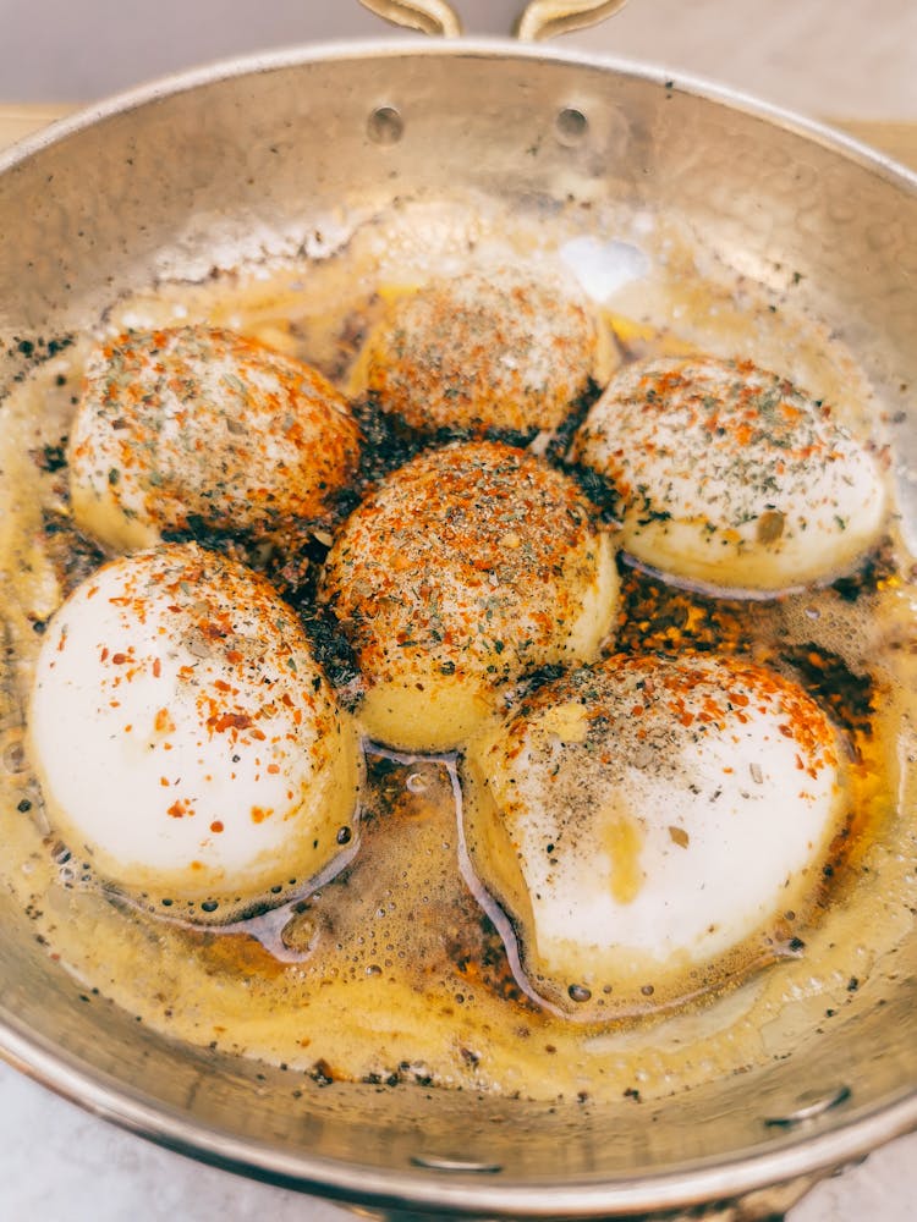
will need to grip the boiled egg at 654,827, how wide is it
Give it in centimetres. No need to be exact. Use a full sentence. Side to side, the width of the boiled egg at 654,827 is about 5 cm.
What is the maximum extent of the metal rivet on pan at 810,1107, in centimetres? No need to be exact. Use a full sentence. In the real world, the longest dimension of the metal rivet on pan at 810,1107 is about 1 cm.
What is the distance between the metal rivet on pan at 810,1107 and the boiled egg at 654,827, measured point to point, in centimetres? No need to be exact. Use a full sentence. A straight line from the metal rivet on pan at 810,1107 to the boiled egg at 654,827 would be 4 cm long.
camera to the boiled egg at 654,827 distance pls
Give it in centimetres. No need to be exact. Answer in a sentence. The distance from the camera to the boiled egg at 654,827 comes out to 16 cm.
